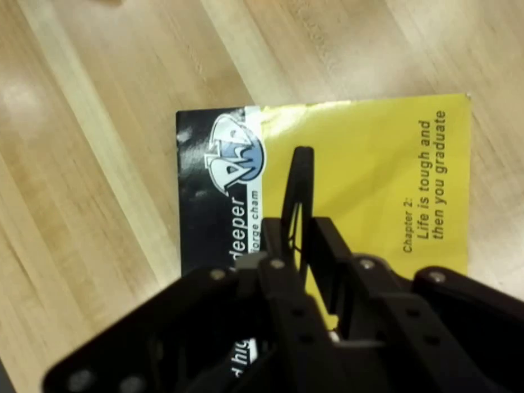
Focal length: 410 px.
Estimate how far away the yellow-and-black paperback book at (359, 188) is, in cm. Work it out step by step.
Real size ≈ 19.1 cm
Opposite edges: (179, 195), (469, 184)
Apparent size = sqrt((469 - 179)^2 + (195 - 184)^2) = 290 px
Depth = focal length * real size / apparent size = 410 * 19.1 / 290 = 27.0 cm
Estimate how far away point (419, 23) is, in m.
0.266
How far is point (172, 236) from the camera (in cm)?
32.3
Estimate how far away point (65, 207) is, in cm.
34.5
